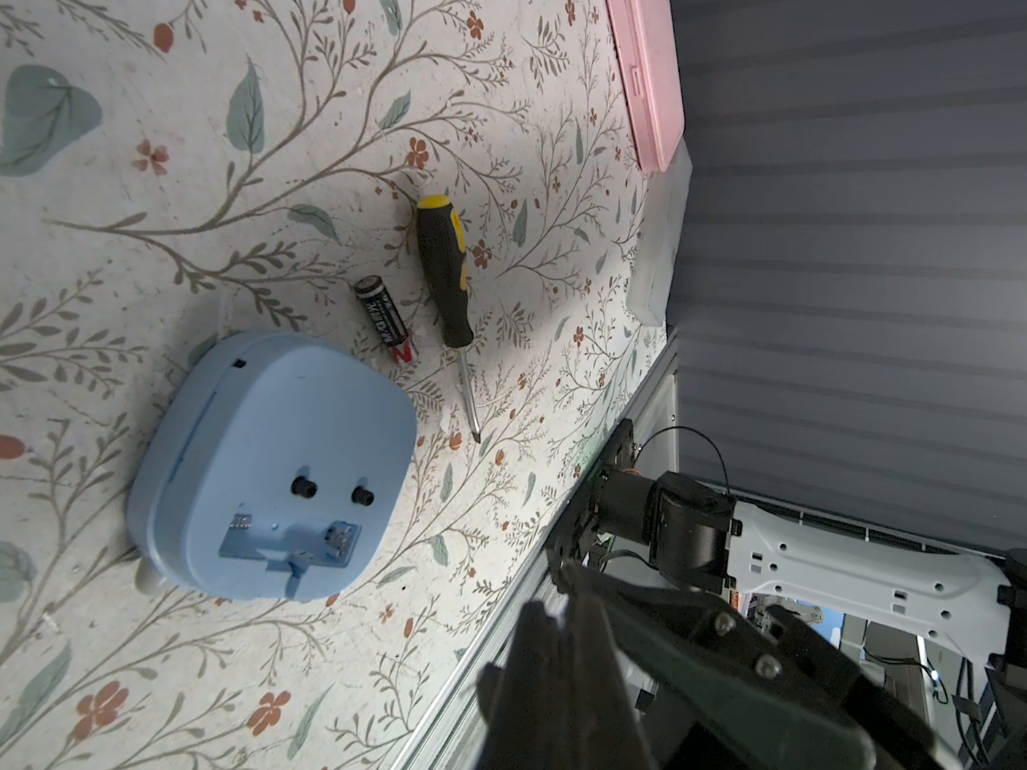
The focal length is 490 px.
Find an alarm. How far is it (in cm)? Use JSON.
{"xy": [278, 463], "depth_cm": 17.3}
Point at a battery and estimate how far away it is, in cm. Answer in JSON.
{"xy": [385, 321], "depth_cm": 24.3}
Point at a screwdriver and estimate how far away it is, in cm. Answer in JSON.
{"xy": [445, 281], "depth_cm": 26.6}
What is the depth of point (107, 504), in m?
0.163
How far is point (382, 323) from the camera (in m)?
0.243
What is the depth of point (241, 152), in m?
0.187
